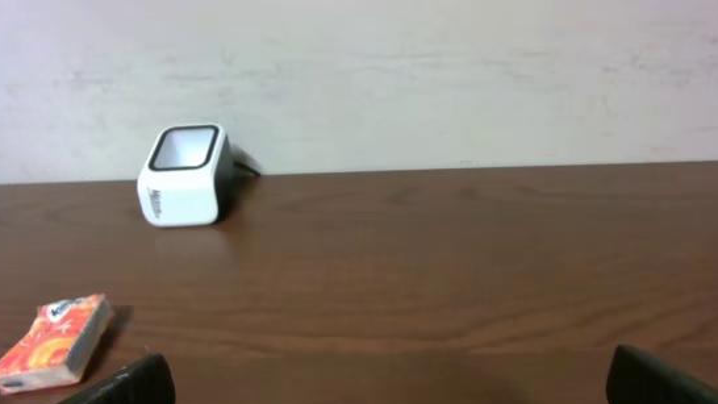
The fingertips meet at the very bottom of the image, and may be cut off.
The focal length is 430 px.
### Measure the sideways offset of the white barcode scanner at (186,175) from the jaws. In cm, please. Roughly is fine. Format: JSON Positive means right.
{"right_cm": -22}

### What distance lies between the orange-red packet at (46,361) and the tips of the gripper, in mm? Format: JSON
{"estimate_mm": 306}

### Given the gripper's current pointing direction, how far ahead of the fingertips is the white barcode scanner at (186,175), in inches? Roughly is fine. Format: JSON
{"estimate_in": 15}

